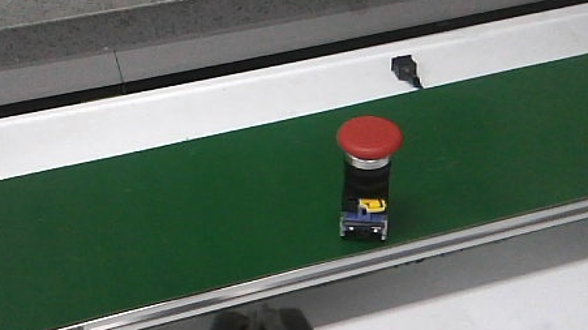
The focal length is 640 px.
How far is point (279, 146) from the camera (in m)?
0.489
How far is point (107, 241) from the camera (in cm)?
43.4
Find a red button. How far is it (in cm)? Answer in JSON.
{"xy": [372, 137], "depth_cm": 38.4}
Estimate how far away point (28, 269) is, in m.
0.422
